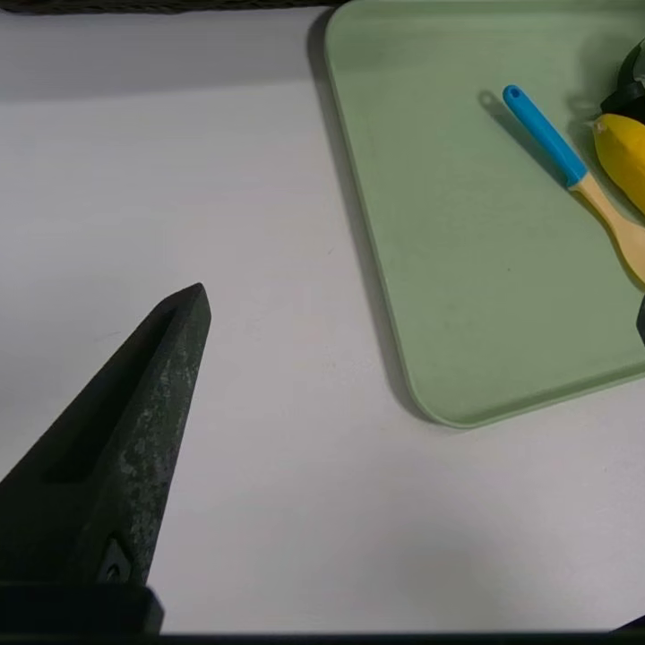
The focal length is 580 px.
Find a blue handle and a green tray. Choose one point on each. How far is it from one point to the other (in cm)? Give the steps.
Blue handle: pixel (516, 99), depth ≈ 36.1 cm
Green tray: pixel (511, 292), depth ≈ 36.0 cm
Difference in the image plane ≈ 12.1 cm
Depth difference = 36.1 − 36.0 = 0.1 cm
Total distance = √(difference in the image plane² + depth difference²) = √(12.1² + 0.1²) = 12.1 cm
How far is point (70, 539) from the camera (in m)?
0.07
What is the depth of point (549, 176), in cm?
38.4
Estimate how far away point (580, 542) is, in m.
0.35
